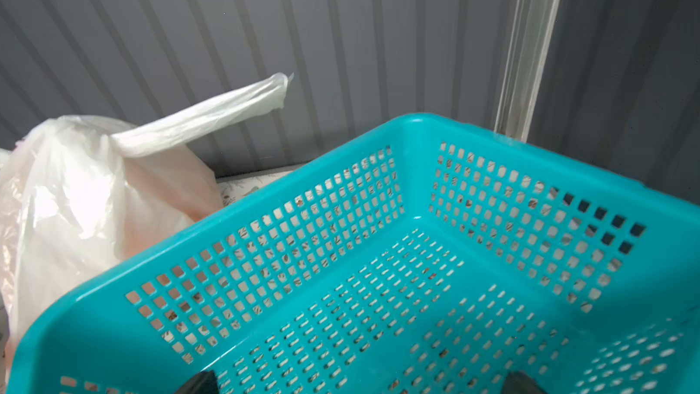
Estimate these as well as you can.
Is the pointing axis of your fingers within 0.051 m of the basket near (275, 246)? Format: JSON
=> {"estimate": false}
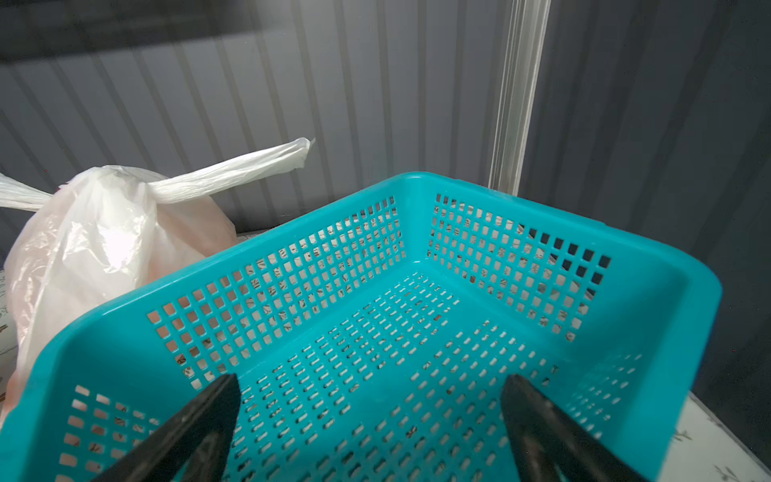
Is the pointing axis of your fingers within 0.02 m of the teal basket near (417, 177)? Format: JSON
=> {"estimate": false}
